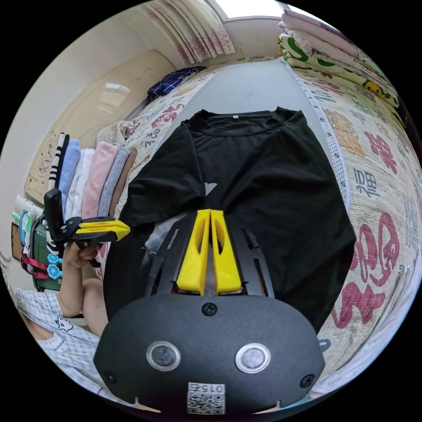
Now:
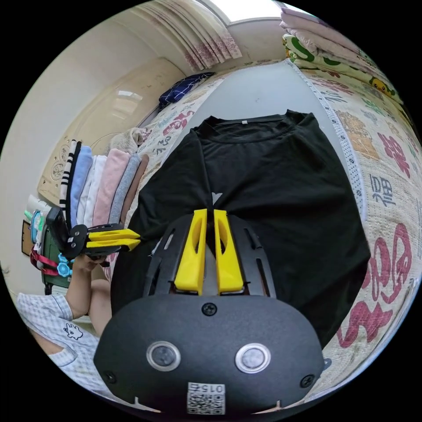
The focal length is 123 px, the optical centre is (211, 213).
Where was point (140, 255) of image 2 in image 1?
[133, 250]
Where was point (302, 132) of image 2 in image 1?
[291, 128]
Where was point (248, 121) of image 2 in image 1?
[239, 116]
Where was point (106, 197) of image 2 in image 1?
[94, 191]
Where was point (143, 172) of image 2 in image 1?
[131, 165]
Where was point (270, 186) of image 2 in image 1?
[260, 177]
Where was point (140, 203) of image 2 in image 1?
[129, 196]
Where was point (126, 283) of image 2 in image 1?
[119, 279]
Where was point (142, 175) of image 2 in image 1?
[130, 168]
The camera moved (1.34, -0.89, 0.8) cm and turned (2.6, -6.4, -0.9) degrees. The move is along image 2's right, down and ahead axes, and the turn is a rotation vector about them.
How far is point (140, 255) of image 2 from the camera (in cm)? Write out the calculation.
Match in image 1: (133, 250)
Lens distortion: too large to triangulate
Depth ≈ 26.9 cm
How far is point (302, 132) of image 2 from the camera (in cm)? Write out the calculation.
Match in image 1: (291, 128)
Lens distortion: too large to triangulate
Depth ≈ 15.8 cm
